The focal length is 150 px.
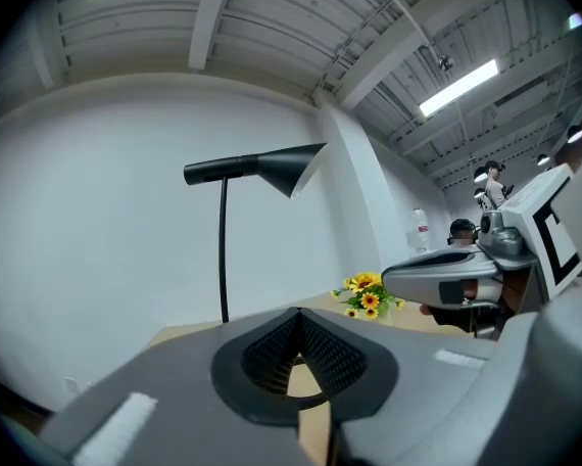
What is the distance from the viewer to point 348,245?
1193 mm

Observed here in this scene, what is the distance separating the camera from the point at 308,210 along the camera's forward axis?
3.611 ft

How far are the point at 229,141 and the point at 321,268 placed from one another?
3.580 feet

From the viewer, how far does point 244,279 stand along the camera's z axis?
2.537ft

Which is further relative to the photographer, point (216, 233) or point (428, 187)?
point (428, 187)

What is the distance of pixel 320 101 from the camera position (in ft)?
4.85

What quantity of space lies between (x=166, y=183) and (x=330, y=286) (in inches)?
46.83

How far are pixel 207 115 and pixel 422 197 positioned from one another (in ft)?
13.01

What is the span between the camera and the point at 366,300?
28.8 centimetres

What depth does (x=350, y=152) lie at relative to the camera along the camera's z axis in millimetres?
1206

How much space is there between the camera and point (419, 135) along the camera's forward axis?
7.347 ft

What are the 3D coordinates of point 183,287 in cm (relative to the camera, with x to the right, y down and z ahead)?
(-50.9, 25.7, 62.7)

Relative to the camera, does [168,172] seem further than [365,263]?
No

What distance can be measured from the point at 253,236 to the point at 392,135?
3478mm

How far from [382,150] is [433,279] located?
3.06 meters

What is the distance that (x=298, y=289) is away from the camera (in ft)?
2.94

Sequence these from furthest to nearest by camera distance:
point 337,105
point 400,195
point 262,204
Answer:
point 400,195 > point 337,105 > point 262,204

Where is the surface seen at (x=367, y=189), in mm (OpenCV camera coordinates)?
(612, -352, 1138)

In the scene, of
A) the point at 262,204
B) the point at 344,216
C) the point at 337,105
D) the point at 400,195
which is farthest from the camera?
the point at 400,195

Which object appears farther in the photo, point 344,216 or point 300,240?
point 344,216

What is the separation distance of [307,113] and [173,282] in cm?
199.2

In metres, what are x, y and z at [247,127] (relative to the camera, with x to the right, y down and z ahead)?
(-0.351, -0.840, 1.066)

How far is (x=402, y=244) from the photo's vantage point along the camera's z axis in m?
1.18
